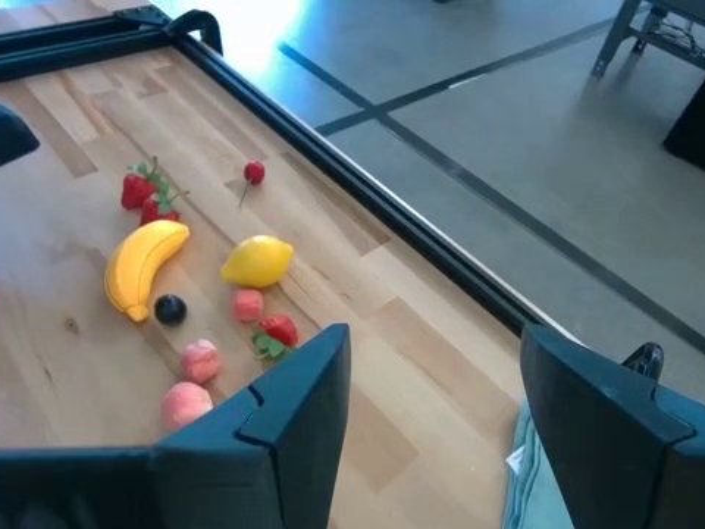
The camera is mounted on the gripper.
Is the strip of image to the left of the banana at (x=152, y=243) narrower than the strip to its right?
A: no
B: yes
B: yes
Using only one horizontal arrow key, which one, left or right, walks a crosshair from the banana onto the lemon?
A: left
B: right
B: right
